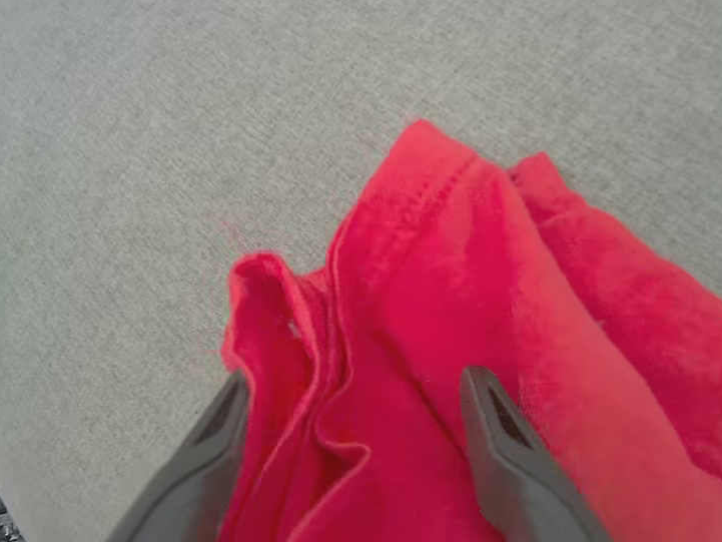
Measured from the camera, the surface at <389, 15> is 7.4 inches away.
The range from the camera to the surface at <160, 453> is 6.8 inches.
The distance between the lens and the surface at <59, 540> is 7.3 inches.
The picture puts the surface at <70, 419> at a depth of 7.6 inches.
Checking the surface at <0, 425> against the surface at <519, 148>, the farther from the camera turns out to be the surface at <0, 425>.
